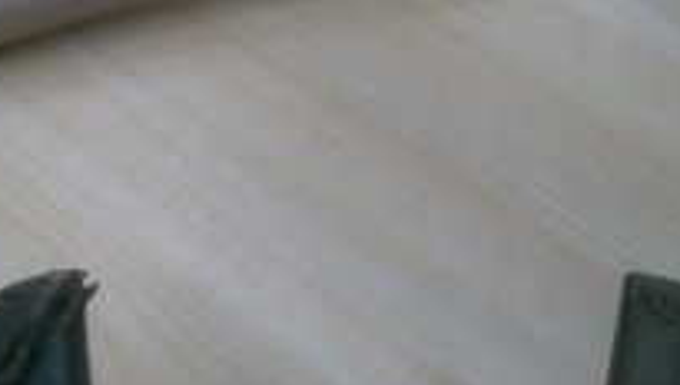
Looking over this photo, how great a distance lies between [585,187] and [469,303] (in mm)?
36

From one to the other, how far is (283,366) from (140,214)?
4.3 cm

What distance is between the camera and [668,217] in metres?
0.150

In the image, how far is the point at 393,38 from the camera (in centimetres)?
16.9

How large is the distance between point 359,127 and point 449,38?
0.032m

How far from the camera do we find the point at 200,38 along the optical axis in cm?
16.6

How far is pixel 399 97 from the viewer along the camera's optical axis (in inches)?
6.33

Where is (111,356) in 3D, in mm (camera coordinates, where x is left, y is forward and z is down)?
(43, 130, 31)

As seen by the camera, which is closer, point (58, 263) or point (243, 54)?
point (58, 263)

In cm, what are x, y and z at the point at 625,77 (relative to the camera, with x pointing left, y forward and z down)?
(-6.2, 16.7, -2.5)

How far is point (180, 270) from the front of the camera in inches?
5.48

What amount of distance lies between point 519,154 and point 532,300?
32 millimetres

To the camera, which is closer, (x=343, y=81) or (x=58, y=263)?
(x=58, y=263)

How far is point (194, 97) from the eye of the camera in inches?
6.23

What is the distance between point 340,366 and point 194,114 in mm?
63

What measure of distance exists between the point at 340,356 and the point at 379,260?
2.1 centimetres

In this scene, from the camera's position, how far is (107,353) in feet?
0.428

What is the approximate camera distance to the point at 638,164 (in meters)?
0.156

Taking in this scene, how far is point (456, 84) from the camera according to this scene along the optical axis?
163 mm

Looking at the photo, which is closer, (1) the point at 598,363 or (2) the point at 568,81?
(1) the point at 598,363

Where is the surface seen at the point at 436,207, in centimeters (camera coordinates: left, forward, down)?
(-1.9, 14.9, 0.3)
